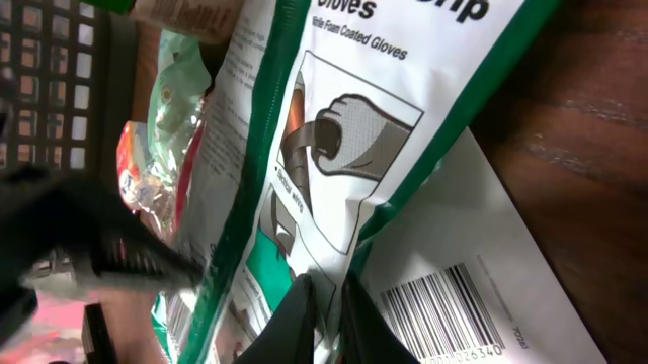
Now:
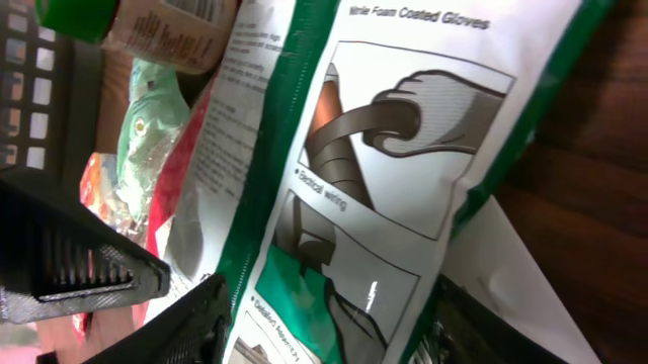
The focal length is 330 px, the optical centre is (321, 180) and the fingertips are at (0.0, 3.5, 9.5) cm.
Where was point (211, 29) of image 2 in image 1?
[227, 0]
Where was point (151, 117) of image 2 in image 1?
[176, 86]
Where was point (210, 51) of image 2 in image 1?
[227, 20]
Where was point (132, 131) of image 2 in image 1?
[159, 99]
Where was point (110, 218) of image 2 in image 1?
[142, 181]
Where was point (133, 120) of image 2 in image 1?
[160, 89]
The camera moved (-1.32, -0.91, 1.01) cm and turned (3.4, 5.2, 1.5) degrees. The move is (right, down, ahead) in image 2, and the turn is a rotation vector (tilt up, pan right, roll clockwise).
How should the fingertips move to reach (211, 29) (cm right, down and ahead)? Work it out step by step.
Same point in image 1: (227, 0)
Lens distortion: small
Corrected for the turn = (227, 0) rotated by (-3.4, -5.2, -1.5) degrees = (193, 22)
Parallax in x = 193 − 211 = -18 px
Pixels from centre = 193 − 321 = -128 px
Depth = (focal length × move right − pixels from centre × move ahead) ÷ parallax = (330 × (-1.32) − (-128) × 1.01) ÷ (-18) = (-435.6 − (-129.28)) ÷ (-18) = -306.32 ÷ (-18) = 17.0 cm
Right of the camera = (x − centre x) × depth ÷ focal length = (211 − 321) × 17.0 ÷ 330 = -5.7 cm
Down from the camera = (y − centre y) × depth ÷ focal length = (29 − 180) × 17.0 ÷ 330 = -7.8 cm
From the fingertips = (right, down, depth) − fingertips = (-5.7, -7.8, 17.0) − (0.0, 3.5, 9.5) = (-5.7, -11.3, 7.5) cm
Would the fingertips close on that exact spot? no
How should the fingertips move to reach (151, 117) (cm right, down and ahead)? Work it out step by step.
Same point in image 1: (176, 86)
Lens distortion: small
Corrected for the turn = (176, 86) rotated by (-3.4, -5.2, -1.5) degrees = (139, 107)
Parallax in x = 139 − 151 = -12 px
Pixels from centre = 139 − 321 = -182 px
Depth = (focal length × move right − pixels from centre × move ahead) ÷ parallax = (330 × (-1.32) − (-182) × 1.01) ÷ (-12) = (-435.6 − (-183.82)) ÷ (-12) = -251.78 ÷ (-12) = 21.0 cm
Right of the camera = (x − centre x) × depth ÷ focal length = (151 − 321) × 21.0 ÷ 330 = -10.8 cm
Down from the camera = (y − centre y) × depth ÷ focal length = (117 − 180) × 21.0 ÷ 330 = -4.0 cm
From the fingertips = (right, down, depth) − fingertips = (-10.8, -4.0, 21.0) − (0.0, 3.5, 9.5) = (-10.8, -7.5, 11.5) cm
Would the fingertips close on that exact spot? no
